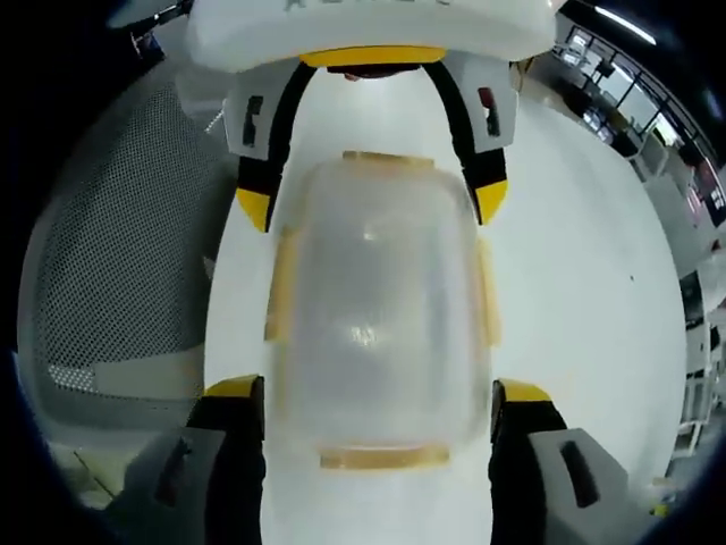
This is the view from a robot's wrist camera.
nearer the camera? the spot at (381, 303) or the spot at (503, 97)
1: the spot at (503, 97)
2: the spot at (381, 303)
1
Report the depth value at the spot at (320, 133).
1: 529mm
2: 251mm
2
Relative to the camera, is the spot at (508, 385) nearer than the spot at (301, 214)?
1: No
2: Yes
2
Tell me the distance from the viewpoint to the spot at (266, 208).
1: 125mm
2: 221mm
1
